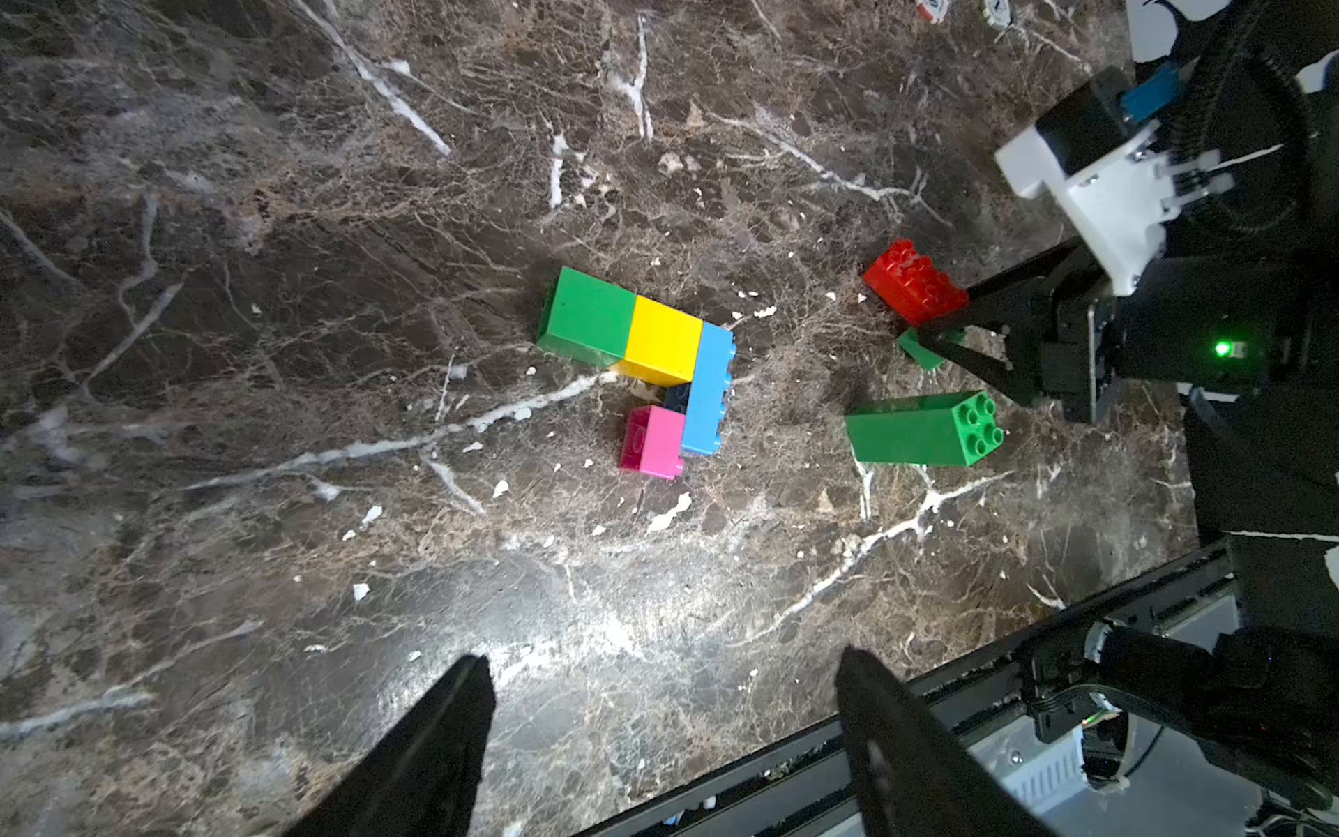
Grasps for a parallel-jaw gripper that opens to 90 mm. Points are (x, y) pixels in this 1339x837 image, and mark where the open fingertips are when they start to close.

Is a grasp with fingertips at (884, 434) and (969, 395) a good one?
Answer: Yes

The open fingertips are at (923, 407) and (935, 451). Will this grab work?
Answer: No

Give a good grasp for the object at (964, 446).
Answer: [[917, 383], [939, 476]]

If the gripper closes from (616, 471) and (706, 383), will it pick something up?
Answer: No

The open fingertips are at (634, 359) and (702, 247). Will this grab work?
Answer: No

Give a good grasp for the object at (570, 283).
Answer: [[547, 395], [628, 271]]

